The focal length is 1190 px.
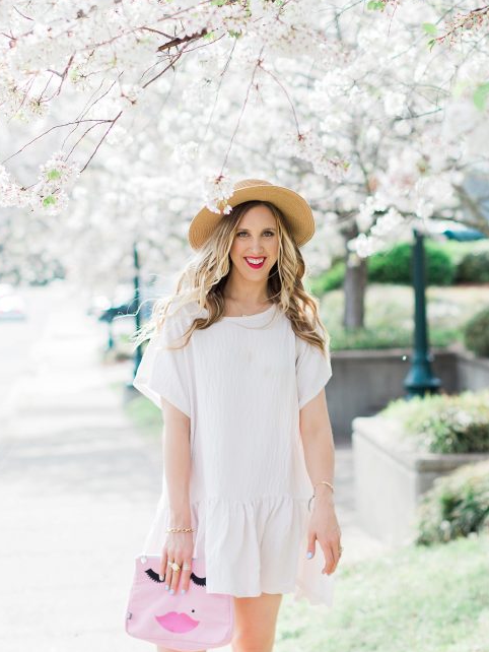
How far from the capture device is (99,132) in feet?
12.6

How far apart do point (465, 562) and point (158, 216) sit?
27.3 feet

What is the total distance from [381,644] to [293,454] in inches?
87.2

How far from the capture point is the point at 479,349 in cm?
1335

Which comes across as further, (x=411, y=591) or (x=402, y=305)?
(x=402, y=305)

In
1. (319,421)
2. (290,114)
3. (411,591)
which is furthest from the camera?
(290,114)

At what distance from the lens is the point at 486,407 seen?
8361mm

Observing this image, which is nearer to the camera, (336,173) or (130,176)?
(336,173)

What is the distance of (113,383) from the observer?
22205 mm

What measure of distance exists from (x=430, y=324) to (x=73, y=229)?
263 inches

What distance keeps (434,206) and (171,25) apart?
5.30 metres

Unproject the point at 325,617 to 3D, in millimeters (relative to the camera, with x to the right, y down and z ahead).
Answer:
(410, 1484, 6003)

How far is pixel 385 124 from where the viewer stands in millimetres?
6932

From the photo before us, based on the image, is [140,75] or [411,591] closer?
[140,75]

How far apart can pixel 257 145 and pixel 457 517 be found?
3.80 m

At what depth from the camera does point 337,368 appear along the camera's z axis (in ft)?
46.7

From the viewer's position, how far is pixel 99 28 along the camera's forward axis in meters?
2.76

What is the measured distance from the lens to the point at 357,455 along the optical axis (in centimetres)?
928

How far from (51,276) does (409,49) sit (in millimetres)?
22821

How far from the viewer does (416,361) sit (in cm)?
1113

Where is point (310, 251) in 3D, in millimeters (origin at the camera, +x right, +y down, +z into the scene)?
(931, -1044, 16650)

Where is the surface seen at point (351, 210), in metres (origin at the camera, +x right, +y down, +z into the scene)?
(0.97, -1.04, 10.79)

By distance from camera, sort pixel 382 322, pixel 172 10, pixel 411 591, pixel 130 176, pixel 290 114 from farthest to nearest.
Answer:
pixel 382 322
pixel 130 176
pixel 290 114
pixel 411 591
pixel 172 10
